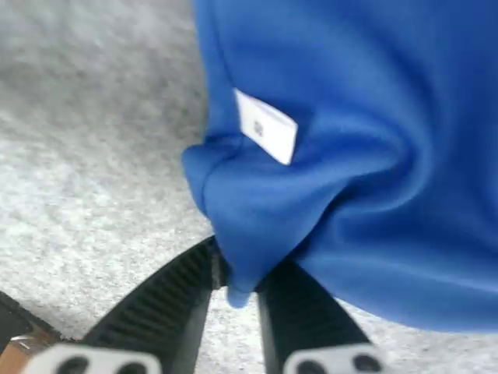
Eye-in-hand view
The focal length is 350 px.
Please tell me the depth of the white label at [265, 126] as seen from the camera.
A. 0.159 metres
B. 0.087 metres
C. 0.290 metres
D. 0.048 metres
B.
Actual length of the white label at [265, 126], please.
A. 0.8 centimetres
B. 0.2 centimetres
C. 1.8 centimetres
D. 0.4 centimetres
C.
